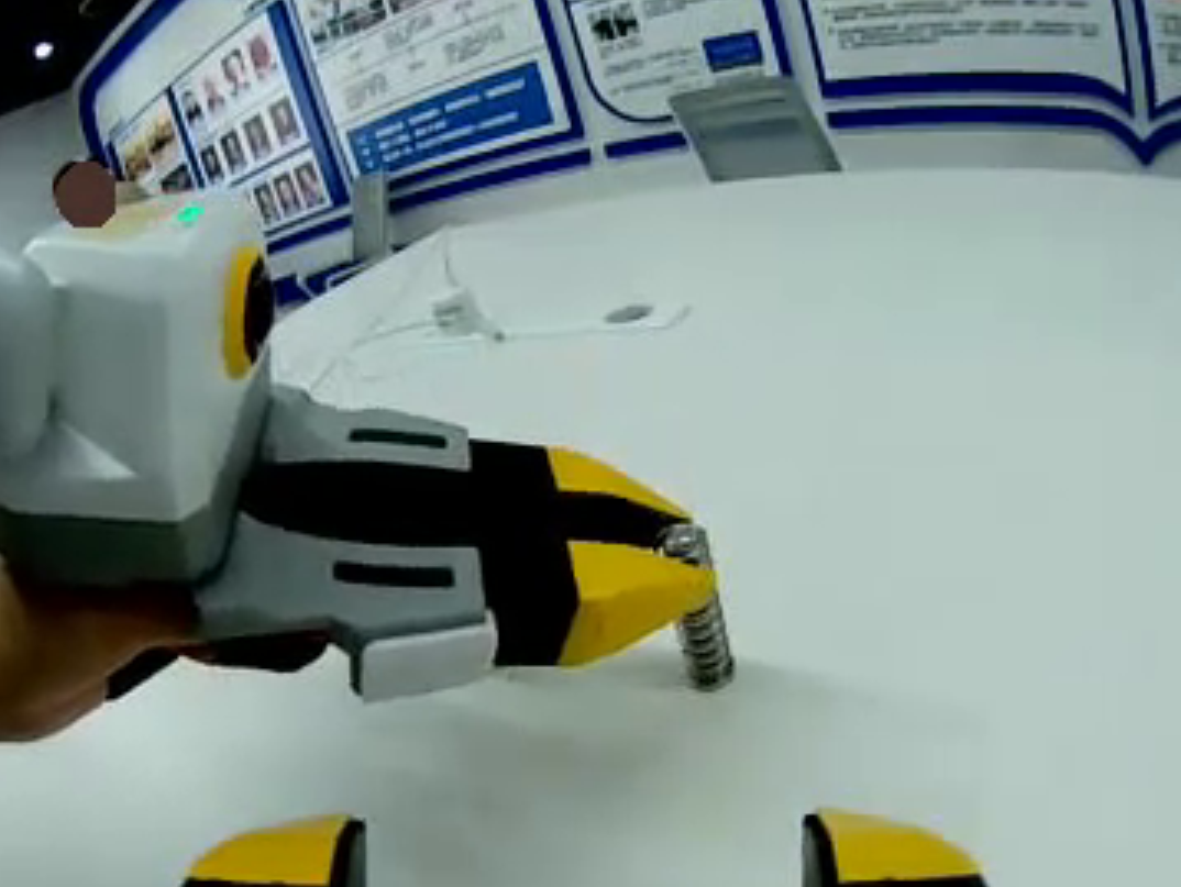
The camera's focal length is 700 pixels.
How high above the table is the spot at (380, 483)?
About 9.9 cm
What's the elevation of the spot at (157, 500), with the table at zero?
About 13.7 cm
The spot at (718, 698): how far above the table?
About 0.0 cm
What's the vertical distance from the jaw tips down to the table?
About 5.7 cm
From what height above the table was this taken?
About 17.3 cm
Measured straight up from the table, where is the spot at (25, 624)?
About 12.2 cm
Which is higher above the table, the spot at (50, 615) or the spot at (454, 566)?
The spot at (50, 615)
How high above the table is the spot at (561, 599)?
About 7.5 cm
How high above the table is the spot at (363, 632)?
About 9.4 cm
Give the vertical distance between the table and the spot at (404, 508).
About 9.1 cm
